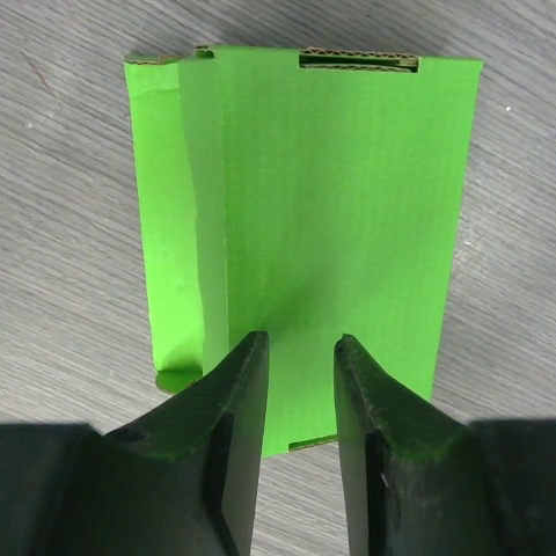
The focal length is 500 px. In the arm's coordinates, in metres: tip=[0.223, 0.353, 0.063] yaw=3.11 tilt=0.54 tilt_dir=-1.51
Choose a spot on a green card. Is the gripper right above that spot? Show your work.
Green card: pixel (301, 144)
Spot straight below the gripper: (298, 338)
Offset right in the image ~ 0.001 m
Offset up in the image ~ 0.057 m
Image right, in the arm's axes = (cos(yaw), sin(yaw)) = (cos(3.11), sin(3.11)) = (-1.000, 0.032)
Image up, in the arm's axes = (-sin(yaw), cos(yaw)) = (-0.032, -1.000)
Move = offset right * image right + offset up * image up = 0.001 * (-1.000, 0.032) + 0.057 * (-0.032, -1.000) = (-0.003, -0.057) m
Goal = tip + move = (0.223, 0.353) + (-0.003, -0.057) = (0.220, 0.296) m
Length of the move = sqrt((-0.003)**2 + (-0.057)**2) = 0.057 m
Lined up (within 0.02 m)? 0.057 >= 0.02, so no
